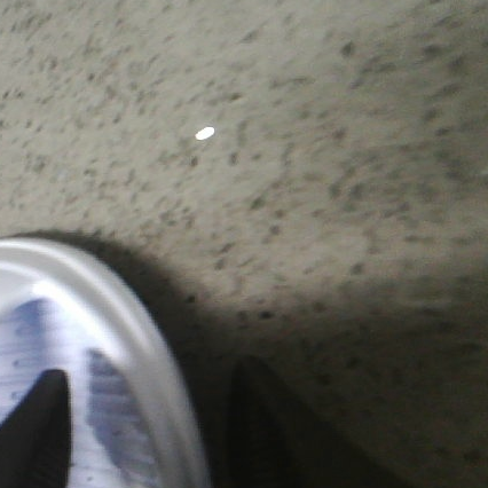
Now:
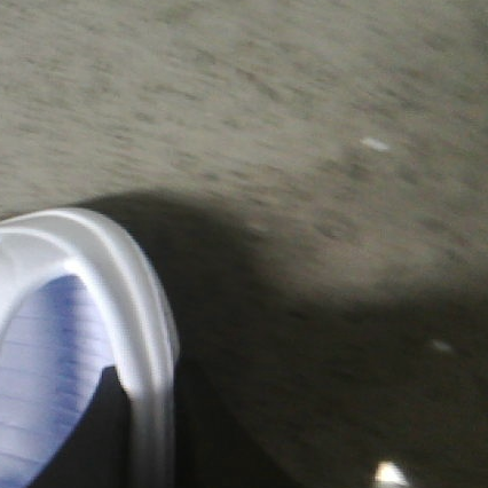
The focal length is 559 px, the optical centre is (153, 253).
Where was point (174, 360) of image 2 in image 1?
on the gripper
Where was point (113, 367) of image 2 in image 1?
moved
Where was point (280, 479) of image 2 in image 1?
on the gripper
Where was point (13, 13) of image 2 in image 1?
out of view
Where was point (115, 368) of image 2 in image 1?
moved
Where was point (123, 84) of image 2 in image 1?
out of view
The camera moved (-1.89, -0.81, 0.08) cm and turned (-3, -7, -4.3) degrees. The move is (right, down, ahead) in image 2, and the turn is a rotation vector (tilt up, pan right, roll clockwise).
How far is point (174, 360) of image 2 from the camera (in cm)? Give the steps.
Match in image 1: it moves with the camera, so can't triangulate
Estimated depth ≈ 11.2 cm
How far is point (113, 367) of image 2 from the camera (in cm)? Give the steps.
Match in image 1: it moved, so can't triangulate
Estimated depth ≈ 11.3 cm
